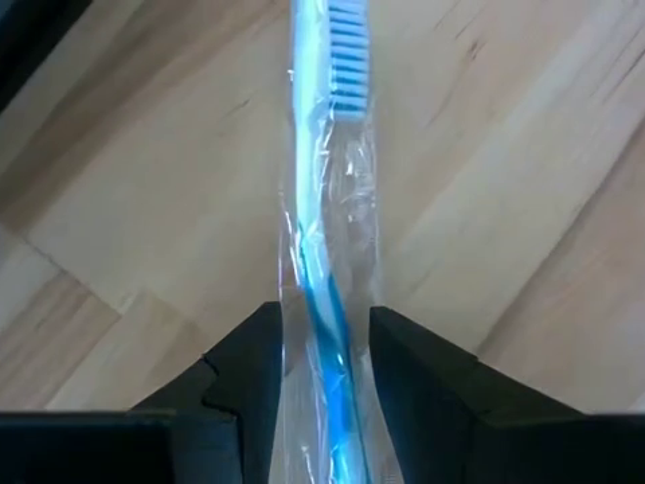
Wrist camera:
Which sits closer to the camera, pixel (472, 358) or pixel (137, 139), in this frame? pixel (472, 358)
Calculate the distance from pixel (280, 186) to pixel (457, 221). 4.7 cm
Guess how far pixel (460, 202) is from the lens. 11.6 cm
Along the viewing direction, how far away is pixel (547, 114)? 11.7 cm
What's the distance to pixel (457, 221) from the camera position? 11.6 cm
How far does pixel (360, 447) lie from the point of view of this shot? 11.6 cm
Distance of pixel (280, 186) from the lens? 10.7 cm
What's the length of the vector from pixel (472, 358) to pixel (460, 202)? 4.9 cm
